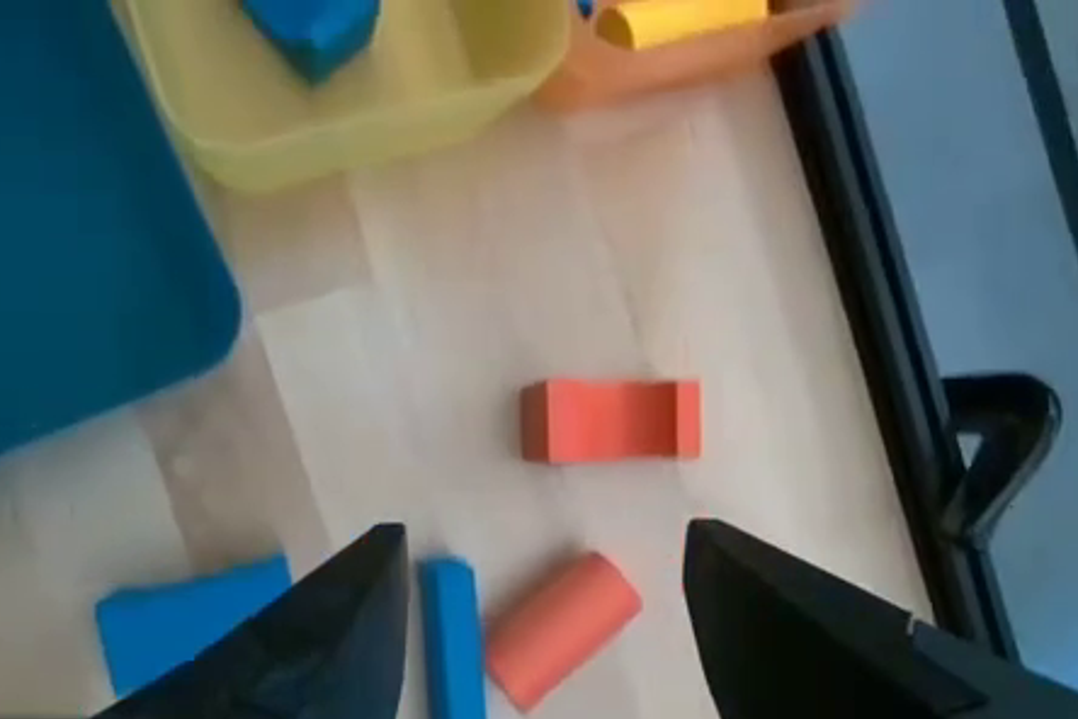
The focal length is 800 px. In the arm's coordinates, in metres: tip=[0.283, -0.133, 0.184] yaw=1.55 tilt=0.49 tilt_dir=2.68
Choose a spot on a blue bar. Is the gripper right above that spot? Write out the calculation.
Blue bar: pixel (455, 693)
Going straight down, the gripper lands at: (379, 529)
Gap right in the picture ≈ 0.023 m
Gap up in the picture ≈ -0.056 m
Picture right, in the arm's axes = (cos(yaw), sin(yaw)) = (cos(1.55), sin(1.55)) = (0.021, 1.000)
Picture up, in the arm's axes = (-sin(yaw), cos(yaw)) = (-1.000, 0.021)
Move = gap right · picture right + gap up · picture up = 0.023 · (0.021, 1.000) + (-0.056) · (-1.000, 0.021) = (0.056, 0.022) m
Target = tip + move = (0.283, -0.133) + (0.056, 0.022) = (0.339, -0.111) m
Distance to move = √(0.056² + 0.022²) = 0.060 m
Lined up (within 0.02 m)? 0.060 ≥ 0.02, so no
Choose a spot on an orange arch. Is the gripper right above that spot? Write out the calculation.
Orange arch: pixel (608, 419)
Going straight down, the gripper lands at: (379, 529)
Gap right in the picture ≈ 0.084 m
Gap up in the picture ≈ 0.042 m
Picture right, in the arm's axes = (cos(yaw), sin(yaw)) = (cos(1.55), sin(1.55)) = (0.021, 1.000)
Picture up, in the arm's axes = (-sin(yaw), cos(yaw)) = (-1.000, 0.021)
Move = gap right · picture right + gap up · picture up = 0.084 · (0.021, 1.000) + 0.042 · (-1.000, 0.021) = (-0.040, 0.085) m
Target = tip + move = (0.283, -0.133) + (-0.040, 0.085) = (0.243, -0.048) m
Distance to move = √((-0.040)² + 0.085²) = 0.094 m
Lined up (within 0.02 m)? 0.094 ≥ 0.02, so no
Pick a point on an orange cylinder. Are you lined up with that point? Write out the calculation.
Orange cylinder: pixel (557, 625)
Going straight down, the gripper lands at: (379, 529)
Gap right in the picture ≈ 0.062 m
Gap up in the picture ≈ -0.034 m
Picture right, in the arm's axes = (cos(yaw), sin(yaw)) = (cos(1.55), sin(1.55)) = (0.021, 1.000)
Picture up, in the arm's axes = (-sin(yaw), cos(yaw)) = (-1.000, 0.021)
Move = gap right · picture right + gap up · picture up = 0.062 · (0.021, 1.000) + (-0.034) · (-1.000, 0.021) = (0.035, 0.061) m
Target = tip + move = (0.283, -0.133) + (0.035, 0.061) = (0.318, -0.072) m
Distance to move = √(0.035² + 0.061²) = 0.070 m
Lined up (within 0.02 m)? 0.070 ≥ 0.02, so no
